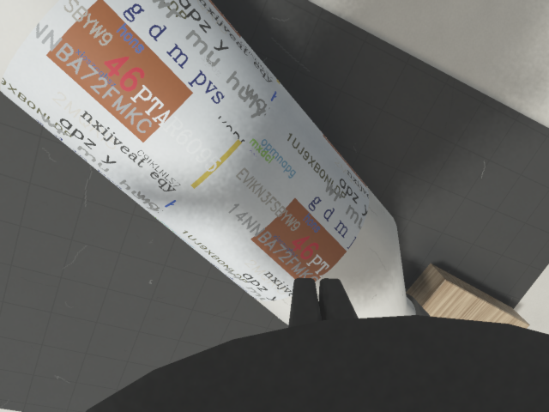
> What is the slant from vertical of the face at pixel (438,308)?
90°
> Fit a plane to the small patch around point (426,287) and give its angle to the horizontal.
90°
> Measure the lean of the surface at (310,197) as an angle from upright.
63°
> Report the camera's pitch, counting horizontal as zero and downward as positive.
64°
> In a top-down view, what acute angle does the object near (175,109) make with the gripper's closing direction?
48°
